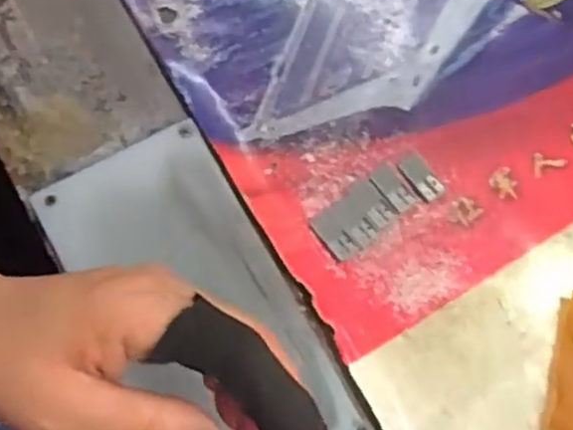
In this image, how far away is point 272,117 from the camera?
15.83 inches

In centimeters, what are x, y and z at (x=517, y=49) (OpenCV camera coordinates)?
(13.7, -9.8, 39.8)

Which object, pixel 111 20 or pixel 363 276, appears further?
pixel 111 20

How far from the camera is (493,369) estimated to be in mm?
349

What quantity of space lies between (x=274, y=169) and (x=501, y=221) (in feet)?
0.420

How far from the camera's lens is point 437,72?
1.312 feet

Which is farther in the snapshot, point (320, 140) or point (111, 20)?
point (111, 20)

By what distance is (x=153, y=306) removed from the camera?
0.251 meters

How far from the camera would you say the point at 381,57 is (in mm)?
405

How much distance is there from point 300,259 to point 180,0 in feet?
0.576

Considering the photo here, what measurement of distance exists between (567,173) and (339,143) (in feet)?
0.421

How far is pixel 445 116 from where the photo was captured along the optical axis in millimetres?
393

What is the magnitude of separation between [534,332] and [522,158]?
0.097 metres

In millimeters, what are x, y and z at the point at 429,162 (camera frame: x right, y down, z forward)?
(80, -29, 383)

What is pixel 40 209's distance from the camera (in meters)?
0.395

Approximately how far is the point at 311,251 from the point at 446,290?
0.243 feet

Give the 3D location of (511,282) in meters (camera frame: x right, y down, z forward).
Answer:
(0.120, 0.036, 0.361)

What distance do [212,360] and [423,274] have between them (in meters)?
0.154

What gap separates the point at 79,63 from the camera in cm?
43.0

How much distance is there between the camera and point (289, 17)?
1.382ft
